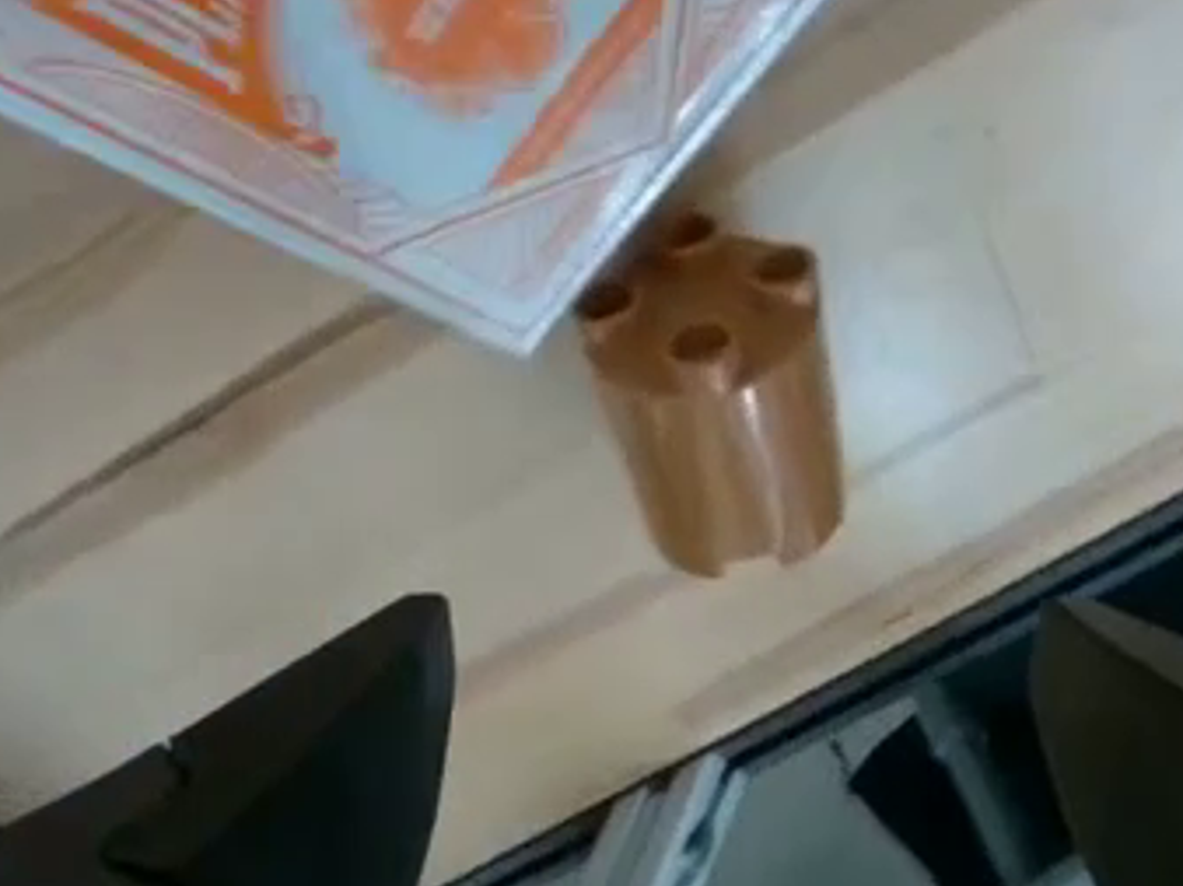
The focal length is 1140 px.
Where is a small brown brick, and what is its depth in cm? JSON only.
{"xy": [708, 446], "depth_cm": 14.7}
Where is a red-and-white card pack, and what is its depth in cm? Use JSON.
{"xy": [267, 29], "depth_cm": 10.7}
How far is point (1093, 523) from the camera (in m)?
0.235
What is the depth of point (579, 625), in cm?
21.4
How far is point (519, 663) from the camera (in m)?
0.217
